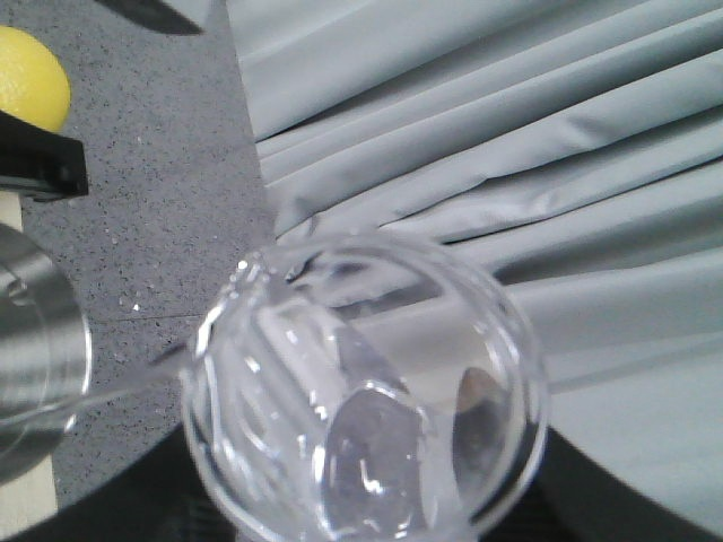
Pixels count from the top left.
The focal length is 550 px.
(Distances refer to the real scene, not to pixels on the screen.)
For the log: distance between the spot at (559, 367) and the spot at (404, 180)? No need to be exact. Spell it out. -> Twenty-five centimetres.
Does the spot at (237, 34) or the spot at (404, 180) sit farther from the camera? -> The spot at (237, 34).
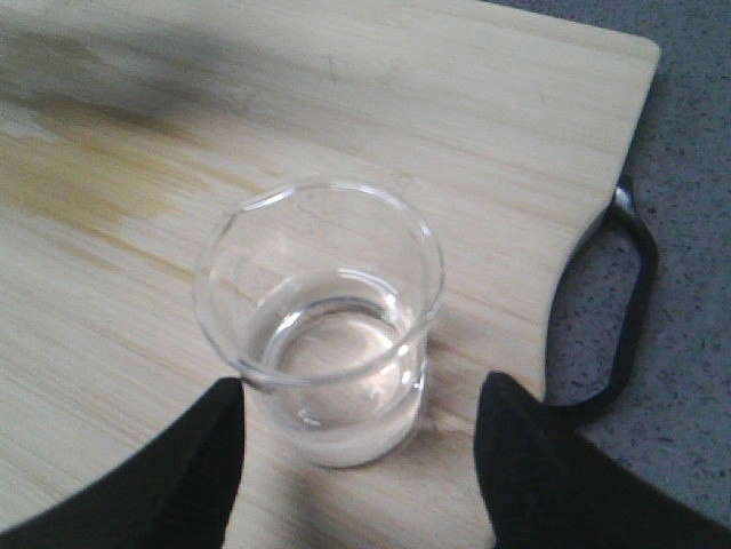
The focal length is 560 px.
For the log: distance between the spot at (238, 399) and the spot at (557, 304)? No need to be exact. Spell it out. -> Thirteen centimetres.
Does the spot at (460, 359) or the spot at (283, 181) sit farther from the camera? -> The spot at (283, 181).
